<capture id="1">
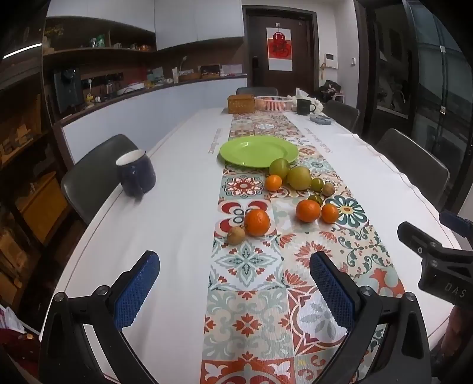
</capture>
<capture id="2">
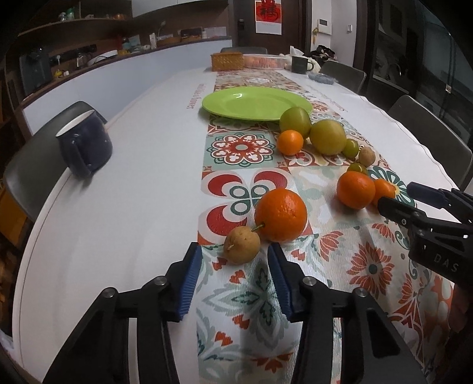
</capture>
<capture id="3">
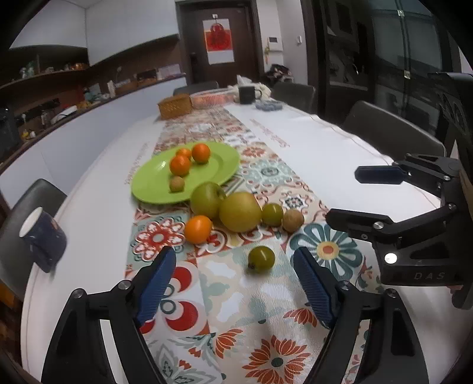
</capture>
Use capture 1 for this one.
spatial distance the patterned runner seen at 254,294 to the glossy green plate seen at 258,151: 0.413 m
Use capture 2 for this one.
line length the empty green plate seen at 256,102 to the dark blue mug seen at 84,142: 0.339 m
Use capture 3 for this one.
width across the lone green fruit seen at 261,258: 0.028 m
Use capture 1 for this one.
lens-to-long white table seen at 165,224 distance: 0.314 m
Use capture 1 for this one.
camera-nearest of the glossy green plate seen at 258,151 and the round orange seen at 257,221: the round orange
